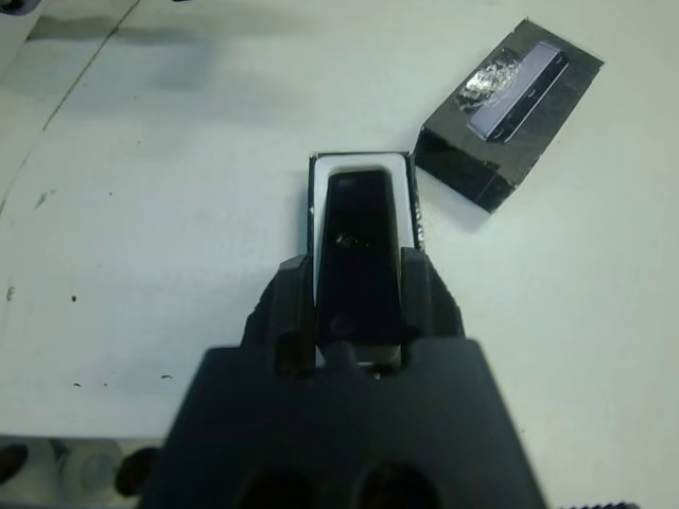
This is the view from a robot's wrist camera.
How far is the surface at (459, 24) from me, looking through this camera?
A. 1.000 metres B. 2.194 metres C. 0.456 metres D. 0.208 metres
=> D
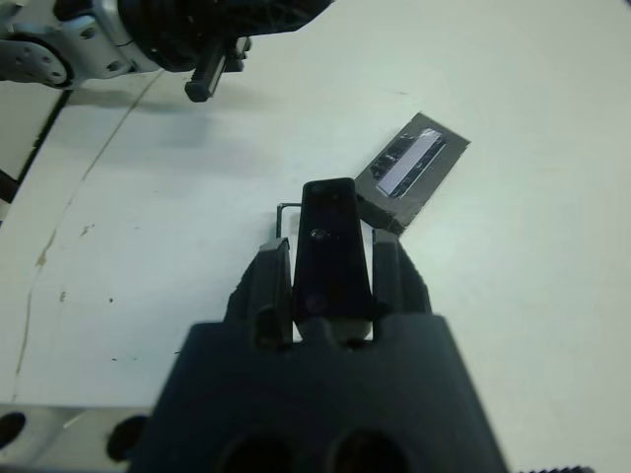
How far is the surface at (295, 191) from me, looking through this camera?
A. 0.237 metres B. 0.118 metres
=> A
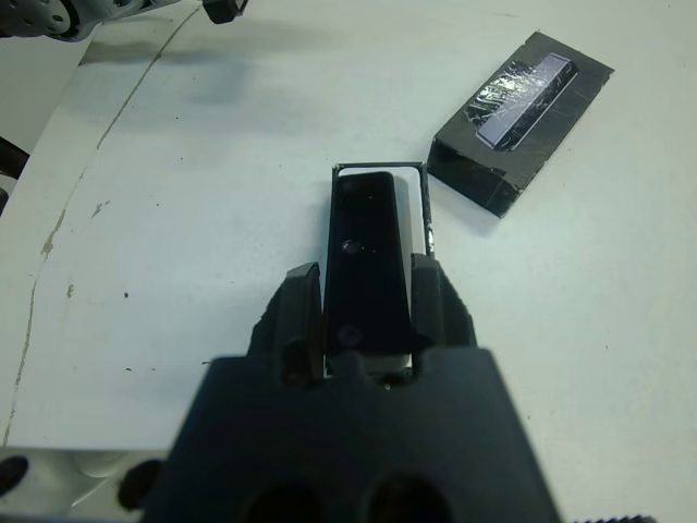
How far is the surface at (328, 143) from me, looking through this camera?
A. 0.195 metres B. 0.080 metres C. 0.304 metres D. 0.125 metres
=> A
